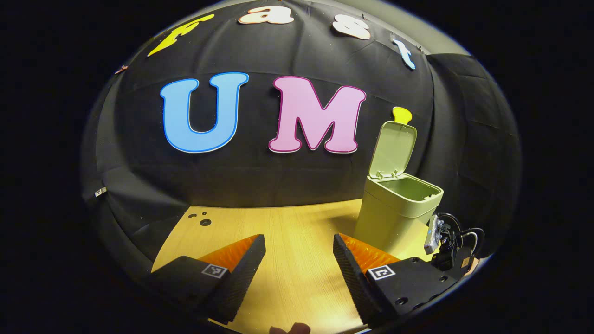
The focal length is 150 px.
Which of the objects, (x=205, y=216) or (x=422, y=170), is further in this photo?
(x=422, y=170)

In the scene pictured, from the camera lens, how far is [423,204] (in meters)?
0.233

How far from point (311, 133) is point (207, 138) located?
35.7 cm

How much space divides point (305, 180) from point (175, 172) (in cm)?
55.7

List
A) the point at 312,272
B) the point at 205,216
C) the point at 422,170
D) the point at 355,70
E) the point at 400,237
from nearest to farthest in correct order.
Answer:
the point at 400,237 → the point at 312,272 → the point at 355,70 → the point at 205,216 → the point at 422,170

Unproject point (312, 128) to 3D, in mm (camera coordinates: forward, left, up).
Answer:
(498, -48, 168)

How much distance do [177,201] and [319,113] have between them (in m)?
0.773

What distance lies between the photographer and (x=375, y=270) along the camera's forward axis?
0.063 meters

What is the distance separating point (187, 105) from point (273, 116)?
0.295 metres

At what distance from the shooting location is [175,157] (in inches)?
16.48

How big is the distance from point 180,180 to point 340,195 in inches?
29.14

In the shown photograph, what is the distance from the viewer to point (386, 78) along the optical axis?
45.9 cm

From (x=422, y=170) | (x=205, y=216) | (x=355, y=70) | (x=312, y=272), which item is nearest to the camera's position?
(x=312, y=272)

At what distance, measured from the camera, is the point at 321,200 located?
0.682m

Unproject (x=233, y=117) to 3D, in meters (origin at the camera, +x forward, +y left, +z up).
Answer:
(0.403, 0.202, 0.188)

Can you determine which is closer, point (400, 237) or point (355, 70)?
point (400, 237)

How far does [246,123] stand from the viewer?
17.06 inches

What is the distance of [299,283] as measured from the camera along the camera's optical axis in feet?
0.972

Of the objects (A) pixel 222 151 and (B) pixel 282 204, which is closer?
(A) pixel 222 151

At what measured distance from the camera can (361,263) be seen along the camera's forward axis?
8.2 cm

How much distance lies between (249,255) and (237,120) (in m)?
0.438

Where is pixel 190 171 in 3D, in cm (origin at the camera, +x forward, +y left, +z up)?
(47.5, 42.3, -0.4)

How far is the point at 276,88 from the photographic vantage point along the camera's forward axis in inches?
15.64
